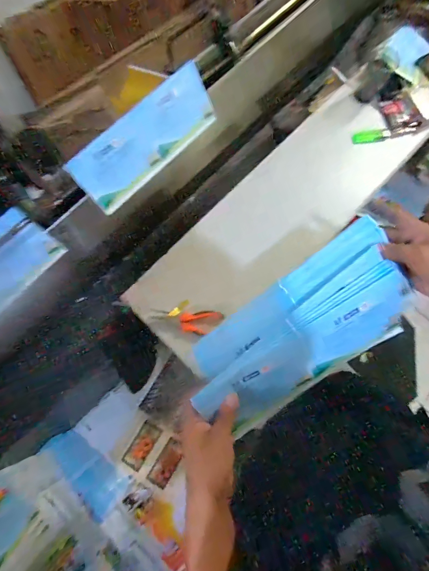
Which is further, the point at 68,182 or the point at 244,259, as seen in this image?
the point at 244,259

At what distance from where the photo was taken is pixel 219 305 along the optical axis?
83.5 cm

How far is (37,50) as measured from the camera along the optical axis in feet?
2.713

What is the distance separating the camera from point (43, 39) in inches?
32.21

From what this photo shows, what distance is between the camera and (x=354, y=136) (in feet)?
2.427

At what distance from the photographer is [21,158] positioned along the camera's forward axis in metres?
0.494

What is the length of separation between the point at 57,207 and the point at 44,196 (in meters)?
0.029

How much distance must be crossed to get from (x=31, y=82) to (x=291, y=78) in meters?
0.734

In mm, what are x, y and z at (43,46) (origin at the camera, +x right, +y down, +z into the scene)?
(-463, -648, 826)

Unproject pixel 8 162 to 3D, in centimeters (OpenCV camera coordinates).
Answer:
(-32.8, -19.7, 48.8)

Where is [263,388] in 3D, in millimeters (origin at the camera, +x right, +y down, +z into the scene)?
(66, 141, 417)

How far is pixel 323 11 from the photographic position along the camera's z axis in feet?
2.538

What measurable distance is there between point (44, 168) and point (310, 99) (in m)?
0.741

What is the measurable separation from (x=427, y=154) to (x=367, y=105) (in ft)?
1.691

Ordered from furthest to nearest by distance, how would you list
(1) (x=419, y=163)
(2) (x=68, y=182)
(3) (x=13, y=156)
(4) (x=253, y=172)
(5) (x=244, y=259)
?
(1) (x=419, y=163) → (5) (x=244, y=259) → (4) (x=253, y=172) → (2) (x=68, y=182) → (3) (x=13, y=156)

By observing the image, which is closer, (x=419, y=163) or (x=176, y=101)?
(x=176, y=101)

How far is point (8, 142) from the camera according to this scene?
0.475 m

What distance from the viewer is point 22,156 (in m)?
0.494

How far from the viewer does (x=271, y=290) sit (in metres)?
0.418

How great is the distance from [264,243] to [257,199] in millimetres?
116

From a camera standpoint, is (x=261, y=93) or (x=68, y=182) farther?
(x=261, y=93)

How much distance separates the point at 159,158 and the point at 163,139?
0.035 m

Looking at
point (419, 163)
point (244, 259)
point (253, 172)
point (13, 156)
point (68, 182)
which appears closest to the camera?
point (13, 156)
